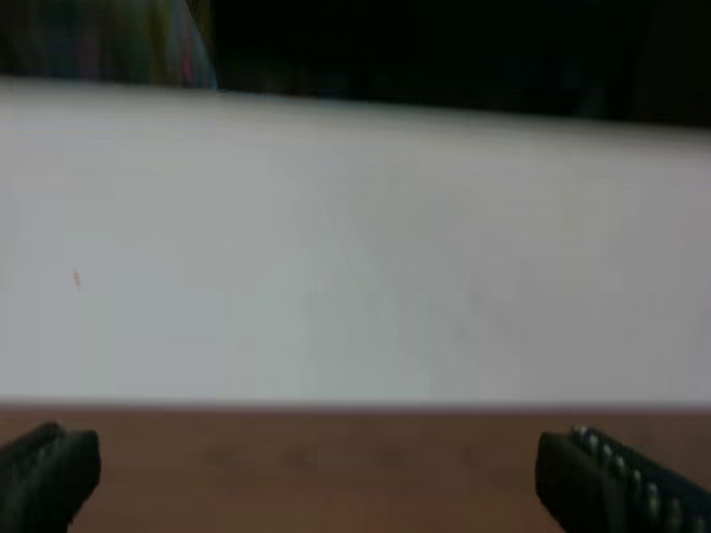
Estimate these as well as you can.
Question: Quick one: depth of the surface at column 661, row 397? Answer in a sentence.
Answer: The camera is 77 cm from the surface at column 661, row 397.

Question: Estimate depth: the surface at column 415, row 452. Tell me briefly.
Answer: Around 59 cm.

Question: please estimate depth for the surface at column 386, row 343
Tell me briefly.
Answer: Close to 67 cm.

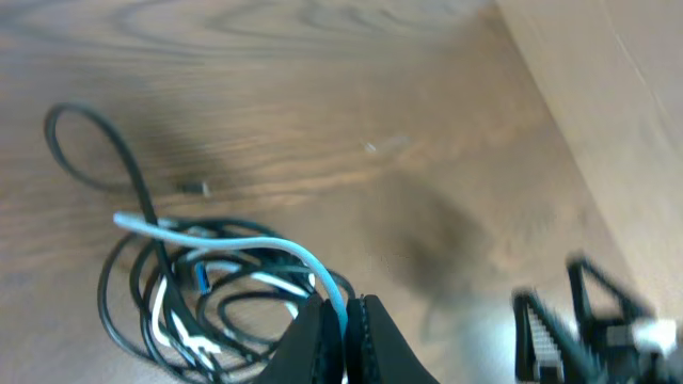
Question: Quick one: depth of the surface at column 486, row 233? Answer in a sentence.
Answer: The camera is 56 cm from the surface at column 486, row 233.

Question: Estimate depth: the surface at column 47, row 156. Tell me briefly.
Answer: Around 30 cm.

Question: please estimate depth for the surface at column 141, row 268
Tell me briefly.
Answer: Close to 31 cm.

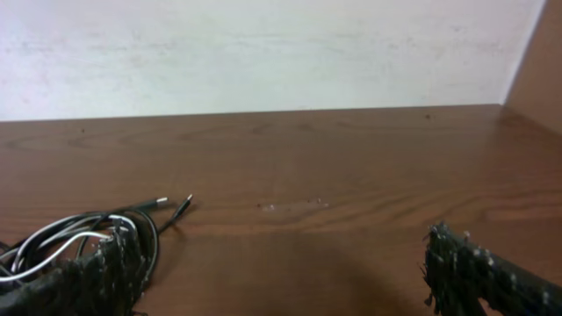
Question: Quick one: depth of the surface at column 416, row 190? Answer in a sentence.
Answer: The camera is 37 cm from the surface at column 416, row 190.

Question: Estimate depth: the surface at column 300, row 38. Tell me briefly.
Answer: Around 53 cm.

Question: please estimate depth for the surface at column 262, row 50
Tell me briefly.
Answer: Close to 54 cm.

